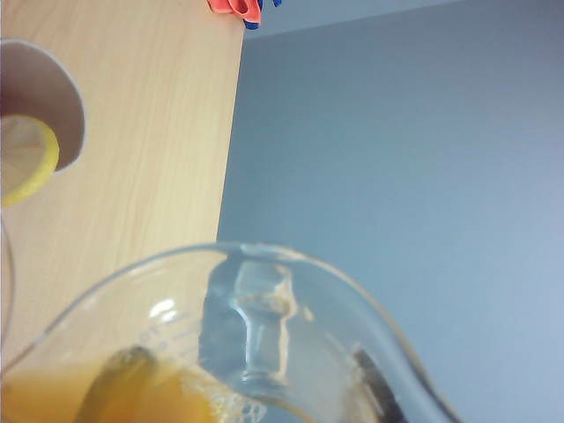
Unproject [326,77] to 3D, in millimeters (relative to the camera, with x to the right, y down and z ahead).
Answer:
(204, -688, 2074)

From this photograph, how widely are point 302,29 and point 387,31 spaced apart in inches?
20.51

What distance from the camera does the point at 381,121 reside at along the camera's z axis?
179.6cm

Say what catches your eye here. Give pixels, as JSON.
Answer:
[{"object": "cup", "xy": [256, 300]}]

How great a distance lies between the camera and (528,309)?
124.0cm

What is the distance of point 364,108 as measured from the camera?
6.135 ft

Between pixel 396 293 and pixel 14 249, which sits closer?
pixel 14 249

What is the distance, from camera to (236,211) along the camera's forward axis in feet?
6.251

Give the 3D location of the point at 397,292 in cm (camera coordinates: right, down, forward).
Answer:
(39.0, 29.0, 142.3)

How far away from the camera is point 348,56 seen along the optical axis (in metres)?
2.079

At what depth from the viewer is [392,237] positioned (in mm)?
1517

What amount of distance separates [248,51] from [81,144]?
2.358 m

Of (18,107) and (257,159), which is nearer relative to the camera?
(18,107)

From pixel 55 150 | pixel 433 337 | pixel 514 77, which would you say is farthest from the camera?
pixel 514 77

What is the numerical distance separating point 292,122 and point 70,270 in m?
1.747

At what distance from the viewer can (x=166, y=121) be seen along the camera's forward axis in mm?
515

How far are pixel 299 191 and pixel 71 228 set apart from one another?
146.8 centimetres

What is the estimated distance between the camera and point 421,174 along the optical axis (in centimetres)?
159.1
